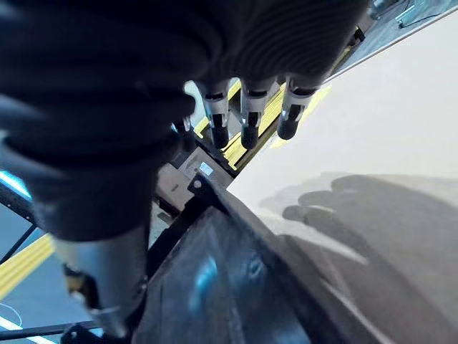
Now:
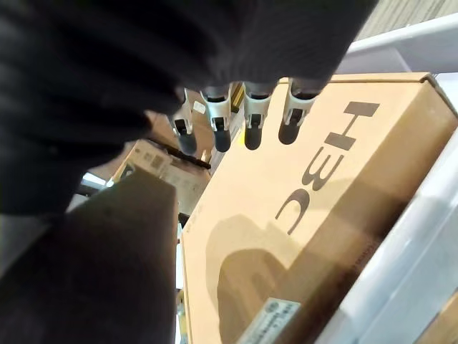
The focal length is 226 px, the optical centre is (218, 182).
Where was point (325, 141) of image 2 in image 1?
out of view
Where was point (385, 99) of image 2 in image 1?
out of view
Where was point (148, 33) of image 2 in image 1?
on the gripper
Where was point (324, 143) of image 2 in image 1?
out of view
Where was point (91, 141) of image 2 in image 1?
on the gripper
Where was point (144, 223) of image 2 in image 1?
on the gripper
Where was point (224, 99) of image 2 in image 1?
on the gripper
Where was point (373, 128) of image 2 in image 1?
out of view
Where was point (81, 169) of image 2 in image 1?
on the gripper
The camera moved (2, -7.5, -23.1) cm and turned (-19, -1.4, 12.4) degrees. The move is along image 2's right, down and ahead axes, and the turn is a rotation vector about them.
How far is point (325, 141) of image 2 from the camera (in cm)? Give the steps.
Same point in image 1: out of view, so can't triangulate
Depth by eye ≈ 24.2 cm
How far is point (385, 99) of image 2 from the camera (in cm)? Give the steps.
Same point in image 1: out of view, so can't triangulate
Depth by eye ≈ 20.1 cm
